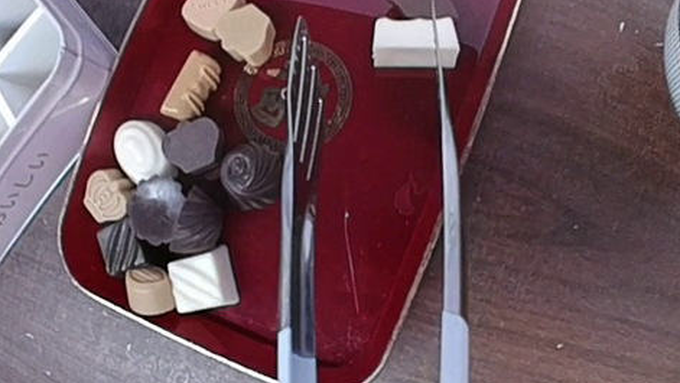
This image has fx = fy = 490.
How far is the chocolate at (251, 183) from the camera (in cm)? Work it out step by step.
True span: about 2.8 cm
Opposite edges: (251, 145), (251, 210)
Span in the image = 210 - 145 = 65 px
Distance from the camera = focal length * true span / span in the image = 490 * 2.8 / 65 = 21.1 cm
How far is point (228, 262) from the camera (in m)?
0.213
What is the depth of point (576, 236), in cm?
21.1
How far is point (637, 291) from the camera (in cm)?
21.0
